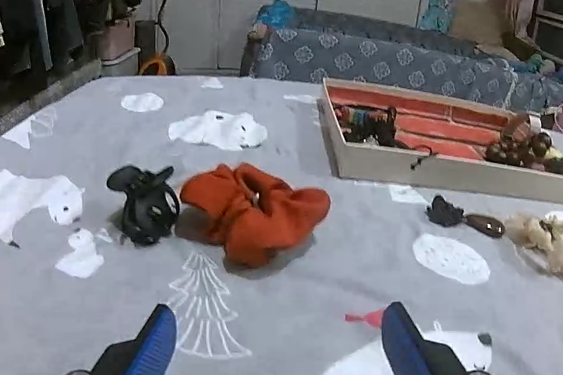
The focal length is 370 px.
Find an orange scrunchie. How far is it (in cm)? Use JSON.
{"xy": [253, 228], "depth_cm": 21.0}
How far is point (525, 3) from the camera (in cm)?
246.1
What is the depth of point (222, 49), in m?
3.320
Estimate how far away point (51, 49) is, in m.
1.456
